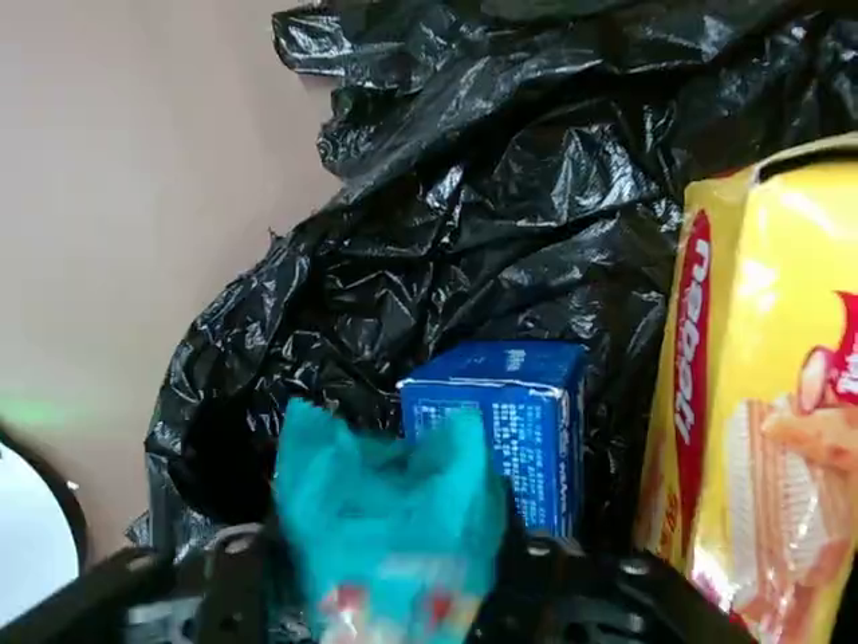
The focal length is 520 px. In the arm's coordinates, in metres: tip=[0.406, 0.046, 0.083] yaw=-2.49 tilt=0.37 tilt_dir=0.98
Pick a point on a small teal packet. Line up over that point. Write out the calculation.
Small teal packet: at (382, 518)
Where the gripper would land: (403, 498)
Offset right in the image ≈ 0.011 m, ignoring height (the point only appears left of the landing spot because of the viewpoint)
Offset up in the image ≈ 0.018 m, ignoring height (the point only appears below the landing spot because of the viewpoint)
Image right, in the arm's axes = (cos(yaw), sin(yaw)) = (cos(-2.49), sin(-2.49)) = (-0.795, -0.606)
Image up, in the arm's axes = (-sin(yaw), cos(yaw)) = (0.606, -0.795)
Move = offset right × image right + offset up × image up = 0.011 × (-0.795, -0.606) + 0.018 × (0.606, -0.795) = (0.002, -0.021) m
New position = tip + move = (0.406, 0.046) + (0.002, -0.021) = (0.408, 0.025) m
Distance to move = √(0.002² + (-0.021)²) = 0.021 m
Lined up before the move (within 0.02 m)? 0.021 ≥ 0.02, so no
